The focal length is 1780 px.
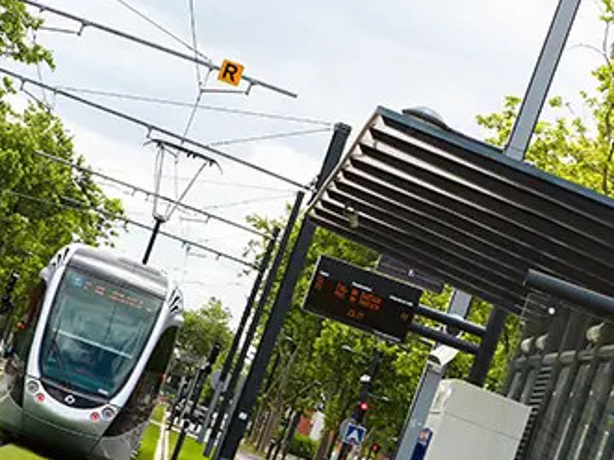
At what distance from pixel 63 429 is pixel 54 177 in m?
49.6

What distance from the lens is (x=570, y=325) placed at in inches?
527

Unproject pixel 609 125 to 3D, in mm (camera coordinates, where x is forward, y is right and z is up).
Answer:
(31661, 5422, 1887)

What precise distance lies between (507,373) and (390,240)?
78.3 inches

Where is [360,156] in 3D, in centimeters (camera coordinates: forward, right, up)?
(1146, 35, 47)

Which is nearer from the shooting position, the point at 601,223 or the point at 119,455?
the point at 601,223

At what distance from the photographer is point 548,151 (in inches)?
1467

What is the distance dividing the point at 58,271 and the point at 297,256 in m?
4.12

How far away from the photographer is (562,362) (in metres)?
13.2

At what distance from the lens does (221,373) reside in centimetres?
4622

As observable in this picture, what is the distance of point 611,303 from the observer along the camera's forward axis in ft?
31.9

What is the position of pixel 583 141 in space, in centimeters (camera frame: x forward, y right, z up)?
(3616, 565, 181)

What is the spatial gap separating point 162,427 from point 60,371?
45.1m

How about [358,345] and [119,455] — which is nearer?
[119,455]

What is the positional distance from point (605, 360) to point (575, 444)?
594mm

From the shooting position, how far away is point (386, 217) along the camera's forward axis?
14.1 metres

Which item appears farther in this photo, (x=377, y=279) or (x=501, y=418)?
(x=377, y=279)

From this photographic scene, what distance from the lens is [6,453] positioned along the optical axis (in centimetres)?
2676

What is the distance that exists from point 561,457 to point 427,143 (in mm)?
3343

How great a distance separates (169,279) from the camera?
29.6m

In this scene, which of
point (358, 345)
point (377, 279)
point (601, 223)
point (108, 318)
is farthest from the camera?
point (358, 345)

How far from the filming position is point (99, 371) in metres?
27.9

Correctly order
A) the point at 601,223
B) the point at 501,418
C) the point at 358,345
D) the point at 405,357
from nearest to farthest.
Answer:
the point at 601,223
the point at 501,418
the point at 405,357
the point at 358,345
